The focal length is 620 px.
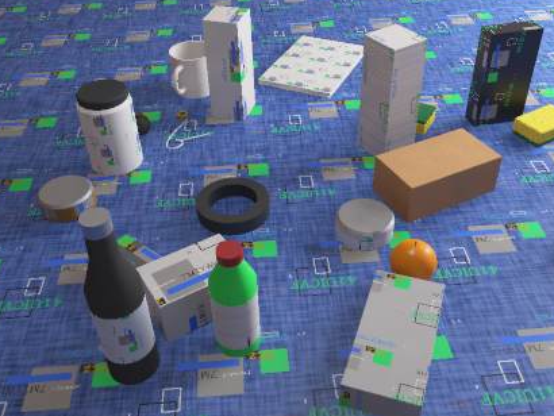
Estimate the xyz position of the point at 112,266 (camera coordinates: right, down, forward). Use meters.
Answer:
(-0.166, 0.059, 0.634)

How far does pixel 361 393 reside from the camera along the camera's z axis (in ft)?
2.213

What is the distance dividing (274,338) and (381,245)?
0.219 metres

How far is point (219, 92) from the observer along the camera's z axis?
1155mm

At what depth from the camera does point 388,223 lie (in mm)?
887

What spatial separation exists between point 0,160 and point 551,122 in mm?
973

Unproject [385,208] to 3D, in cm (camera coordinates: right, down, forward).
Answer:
(16.0, 0.1, 91.3)

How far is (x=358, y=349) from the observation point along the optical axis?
2.338 ft

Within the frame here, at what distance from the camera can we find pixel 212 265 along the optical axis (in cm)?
78.6

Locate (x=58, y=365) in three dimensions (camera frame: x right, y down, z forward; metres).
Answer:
(-0.262, 0.189, 0.757)

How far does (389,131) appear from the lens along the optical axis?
1.023 metres

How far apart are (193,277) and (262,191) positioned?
0.244 metres

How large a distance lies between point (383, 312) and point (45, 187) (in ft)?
1.841

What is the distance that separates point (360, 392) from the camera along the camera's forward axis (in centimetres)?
67.4

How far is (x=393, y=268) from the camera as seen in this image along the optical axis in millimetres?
822

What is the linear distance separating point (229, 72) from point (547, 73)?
2.228 feet

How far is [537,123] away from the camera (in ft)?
3.573
